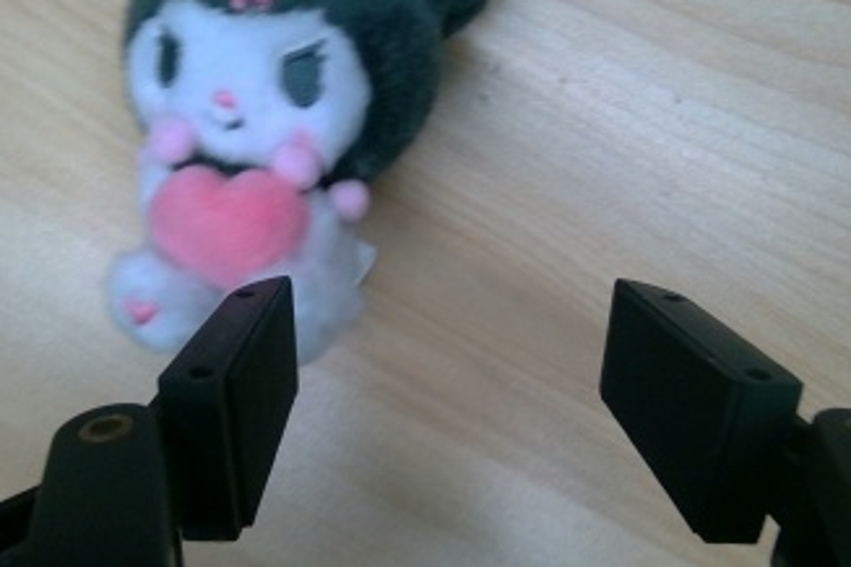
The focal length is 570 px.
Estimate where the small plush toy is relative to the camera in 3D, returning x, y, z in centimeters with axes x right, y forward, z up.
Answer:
(-2.5, 11.3, 4.5)
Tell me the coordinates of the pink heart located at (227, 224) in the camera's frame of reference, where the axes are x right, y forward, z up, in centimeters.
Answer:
(-3.5, 11.1, 1.5)
